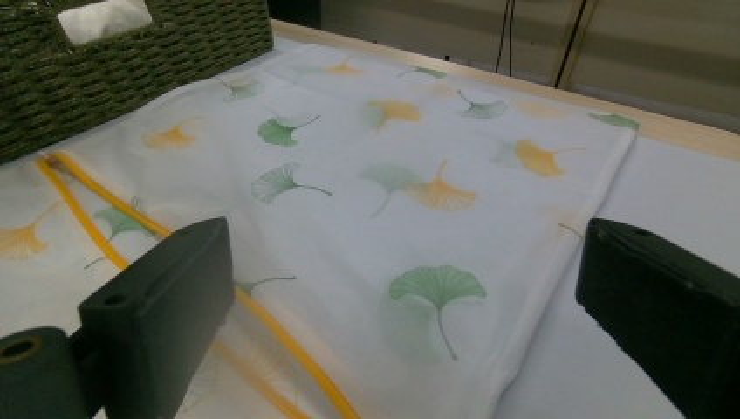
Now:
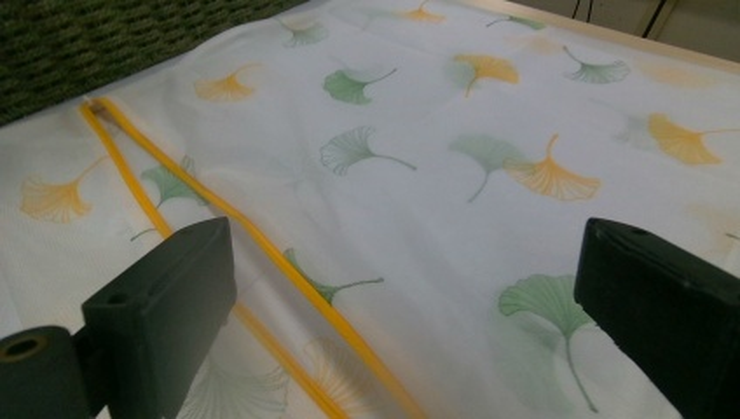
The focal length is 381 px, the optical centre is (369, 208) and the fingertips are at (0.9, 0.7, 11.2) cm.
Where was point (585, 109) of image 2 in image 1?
[470, 139]
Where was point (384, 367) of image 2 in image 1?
[296, 343]
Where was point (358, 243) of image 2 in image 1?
[277, 252]
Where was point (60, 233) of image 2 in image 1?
[19, 267]
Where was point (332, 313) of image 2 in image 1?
[250, 302]
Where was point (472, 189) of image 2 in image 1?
[375, 207]
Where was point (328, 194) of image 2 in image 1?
[256, 218]
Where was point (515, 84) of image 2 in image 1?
[417, 122]
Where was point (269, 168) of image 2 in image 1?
[207, 201]
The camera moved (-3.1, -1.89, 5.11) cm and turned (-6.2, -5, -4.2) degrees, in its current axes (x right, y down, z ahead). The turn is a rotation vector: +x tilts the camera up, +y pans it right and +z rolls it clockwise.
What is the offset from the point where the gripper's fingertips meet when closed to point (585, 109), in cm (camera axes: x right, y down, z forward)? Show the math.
Same point in image 1: (470, 139)
Lens distortion: small
Corrected for the turn = (470, 139) rotated by (6.2, 5, 4.2) degrees = (516, 102)
Disparity in x = 516 - 585 = -69 px
Pixels from centre = 516 - 369 = 147 px
Depth = (focal length * move right - pixels from centre * move ahead) / disparity = (381 * (-3.1) - 147 * 5.11) / (-69) = (-1181.1 - 751.17) / (-69) = -1932.27 / (-69) = 28.0 cm
Right of the camera ~ 16.1 cm
Down from the camera ~ -7.4 cm
From the fingertips = (right, down, depth) - fingertips = (16.1, -7.4, 28.0) - (0.9, 0.7, 11.2) = (15.2, -8.1, 16.8) cm
Is that point where the fingertips would close? no
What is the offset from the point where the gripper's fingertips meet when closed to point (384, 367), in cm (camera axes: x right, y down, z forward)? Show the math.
Same point in image 1: (296, 343)
Lens distortion: small
Corrected for the turn = (296, 343) rotated by (6.2, 5, 4.2) degrees = (324, 292)
Disparity in y = 292 - 367 = -75 px
Pixels from centre = 292 - 208 = 84 px
Depth = (focal length * move down - pixels from centre * move ahead) / disparity = (381 * (-1.89) - 84 * 5.11) / (-75) = (-720.09 - 429.24) / (-75) = -1149.33 / (-75) = 15.3 cm
Right of the camera = (x - centre x) * depth / focal length = (384 - 369) * 15.3 / 381 = 0.6 cm
Down from the camera = (y - centre y) * depth / focal length = (367 - 208) * 15.3 / 381 = 6.4 cm
From the fingertips = (right, down, depth) - fingertips = (0.6, 6.4, 15.3) - (0.9, 0.7, 11.2) = (-0.3, 5.7, 4.1) cm
Is that point where the fingertips would close? no
